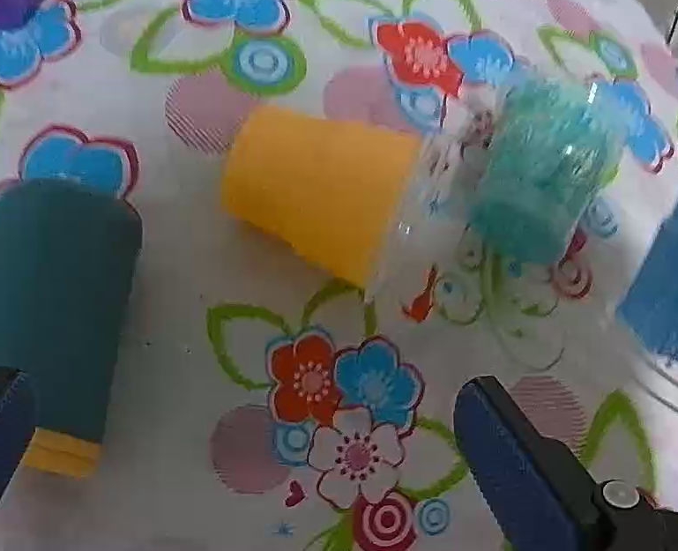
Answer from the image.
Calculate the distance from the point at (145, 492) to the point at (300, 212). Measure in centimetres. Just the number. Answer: 12.9
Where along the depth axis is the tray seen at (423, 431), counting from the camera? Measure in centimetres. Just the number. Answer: not found
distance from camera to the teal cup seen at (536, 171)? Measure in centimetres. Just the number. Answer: 23.2
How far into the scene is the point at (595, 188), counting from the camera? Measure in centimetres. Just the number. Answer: 24.3
